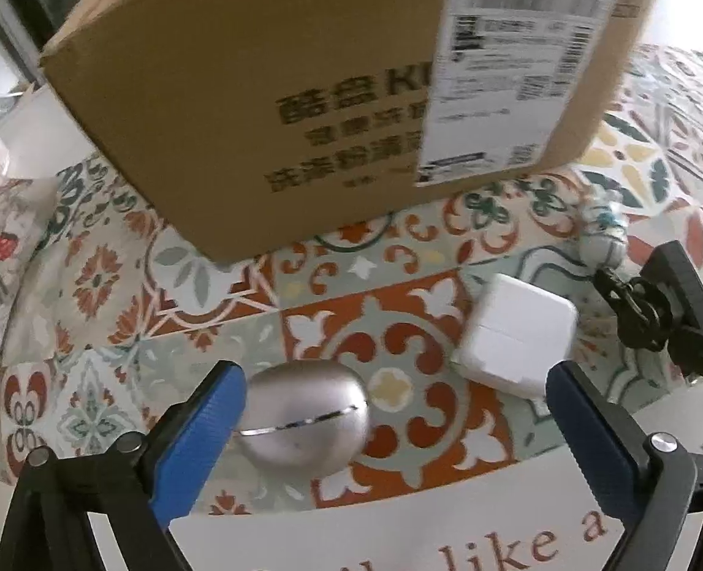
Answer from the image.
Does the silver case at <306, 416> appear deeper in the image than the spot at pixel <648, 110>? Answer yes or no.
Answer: No
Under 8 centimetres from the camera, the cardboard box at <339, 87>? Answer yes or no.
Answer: No
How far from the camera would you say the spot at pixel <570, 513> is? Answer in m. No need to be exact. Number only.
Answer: 0.13
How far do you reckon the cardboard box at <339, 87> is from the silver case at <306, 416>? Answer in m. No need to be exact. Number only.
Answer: 0.12
